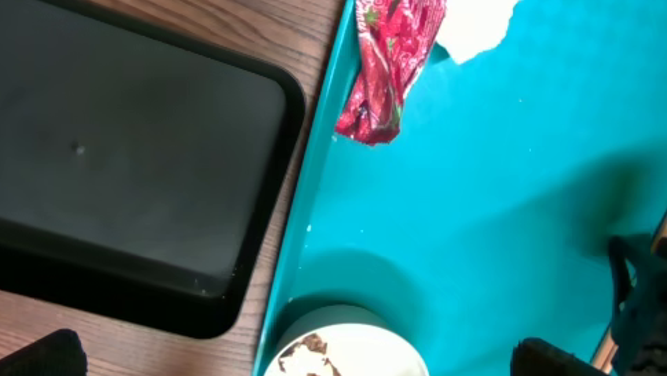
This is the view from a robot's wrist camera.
1. I want a half-size crop that includes the black tray near x=76, y=138. Which half do I discard, right or left?
right
2. Which way should the wrist camera pan, right or left, to bring the black tray near x=76, y=138 to the middle of the image?
left
